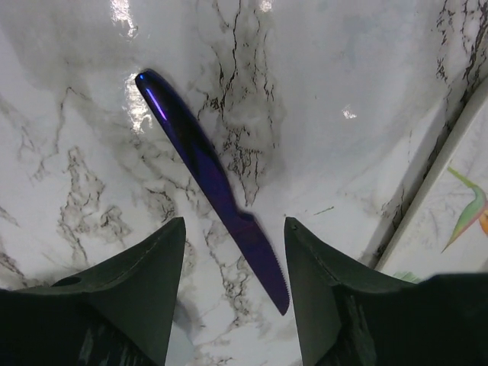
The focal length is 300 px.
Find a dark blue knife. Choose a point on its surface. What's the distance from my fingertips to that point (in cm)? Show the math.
Where the fingertips would meet: at (233, 224), depth ≈ 14.9 cm
Dark blue knife: at (207, 177), depth ≈ 16.3 cm
Ahead = object depth - fingertip depth = 16.3 - 14.9 = 1.4 cm
Right of the fingertips ≈ -1.5 cm
Down from the fingertips ≈ -2.4 cm
Straight-line distance = √(ahead² + right² + down²) = √(1.4² + (-1.5)² + (-2.4)²) = 3.2 cm
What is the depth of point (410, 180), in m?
0.179
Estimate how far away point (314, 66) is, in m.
0.136
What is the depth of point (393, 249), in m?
0.207
